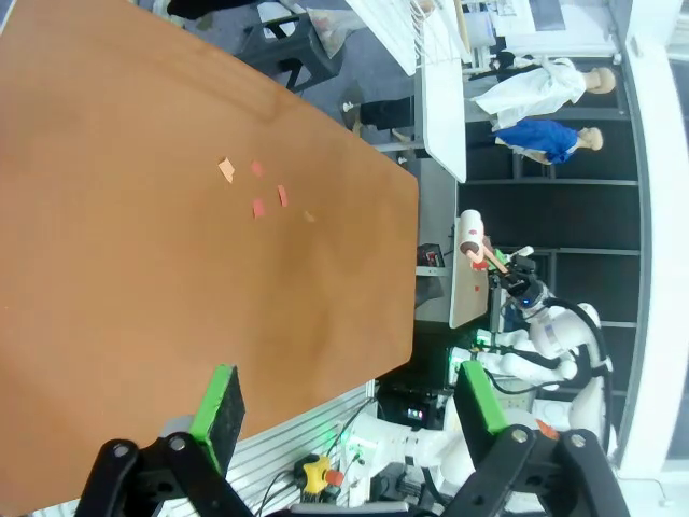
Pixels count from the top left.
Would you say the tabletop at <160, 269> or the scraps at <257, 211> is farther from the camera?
The scraps.
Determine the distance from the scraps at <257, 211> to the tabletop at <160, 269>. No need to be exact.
About 20 centimeters.
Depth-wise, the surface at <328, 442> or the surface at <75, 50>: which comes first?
The surface at <75, 50>.
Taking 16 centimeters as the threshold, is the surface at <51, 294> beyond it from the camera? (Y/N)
Y.
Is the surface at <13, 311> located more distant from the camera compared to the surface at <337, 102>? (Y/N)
N.
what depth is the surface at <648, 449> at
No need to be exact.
About 281 centimeters.
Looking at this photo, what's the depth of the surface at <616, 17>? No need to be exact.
About 296 centimeters.
